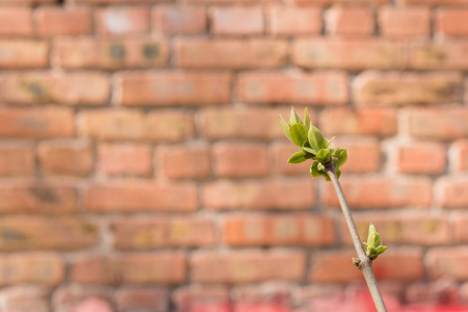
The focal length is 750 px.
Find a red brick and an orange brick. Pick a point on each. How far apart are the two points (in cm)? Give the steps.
Red brick: at (247, 266), depth: about 158.1 cm
Orange brick: at (173, 88), depth: about 158.9 cm
Difference across the image: about 40.5 cm
Depth difference = 158.9 - 158.1 = 0.8 cm
Straight-line distance = sqrt(difference across the image^2 + depth difference^2) = sqrt(40.5^2 + 0.8^2) = 40.5 cm
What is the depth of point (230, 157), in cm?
158.4
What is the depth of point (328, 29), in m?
1.61
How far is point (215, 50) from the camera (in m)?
1.59
